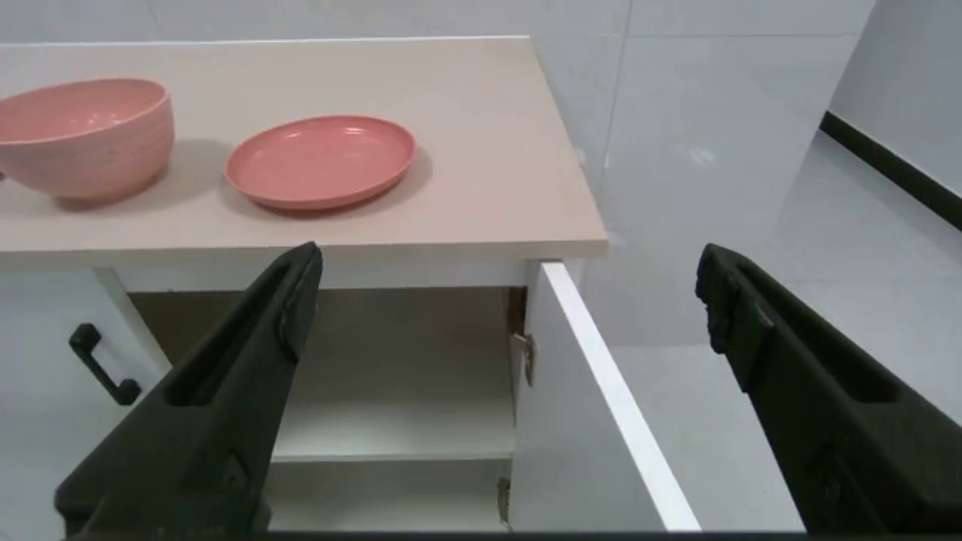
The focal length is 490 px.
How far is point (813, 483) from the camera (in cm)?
8.3
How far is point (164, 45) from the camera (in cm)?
82.3
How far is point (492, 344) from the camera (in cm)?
75.1
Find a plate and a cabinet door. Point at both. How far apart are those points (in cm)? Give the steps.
Plate: at (320, 160), depth: about 47.5 cm
Cabinet door: at (603, 414), depth: about 28.9 cm
Gap in the image plane: about 29.7 cm
Depth gap = 47.5 - 28.9 = 18.6 cm
Total distance = sqrt(gap in the image plane^2 + depth gap^2) = sqrt(29.7^2 + 18.6^2) = 35.0 cm
